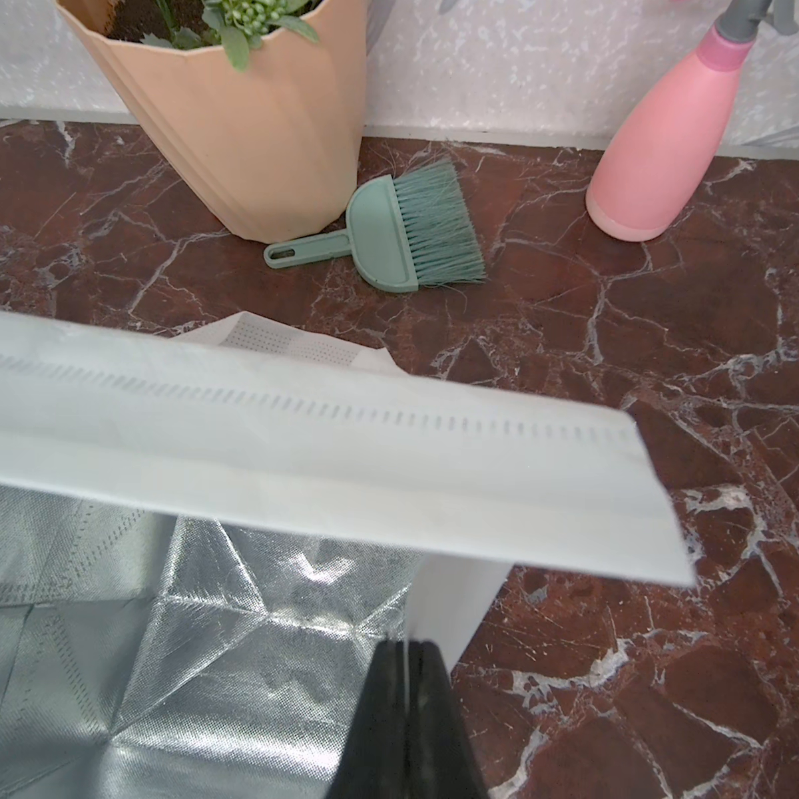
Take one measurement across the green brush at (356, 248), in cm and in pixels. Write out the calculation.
Actual size ~ 18.0 cm
Opposite edges: (282, 268), (469, 219)
Apparent size = sqrt((469 - 282)**2 + (268 - 219)**2) = 193 px
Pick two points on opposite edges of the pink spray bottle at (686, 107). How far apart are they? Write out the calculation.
Actual size ~ 6.1 cm
Opposite edges: (653, 86), (723, 131)
Apparent size = sqrt((723 - 653)**2 + (131 - 86)**2) = 83 px
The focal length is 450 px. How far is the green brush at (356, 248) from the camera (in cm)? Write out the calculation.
Depth = focal length * actual size / apparent size = 450 * 18.0 / 193 = 42.0 cm
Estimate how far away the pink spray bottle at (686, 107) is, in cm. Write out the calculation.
Depth = focal length * actual size / apparent size = 450 * 6.1 / 83 = 33.1 cm
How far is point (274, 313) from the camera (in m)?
0.403
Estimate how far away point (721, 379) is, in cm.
38.2
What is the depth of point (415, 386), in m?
0.093
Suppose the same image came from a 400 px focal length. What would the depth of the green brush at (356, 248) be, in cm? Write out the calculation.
Depth = focal length * actual size / apparent size = 400 * 18.0 / 193 = 37.3 cm
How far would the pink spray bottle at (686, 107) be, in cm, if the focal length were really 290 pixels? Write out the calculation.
Depth = focal length * actual size / apparent size = 290 * 6.1 / 83 = 21.3 cm
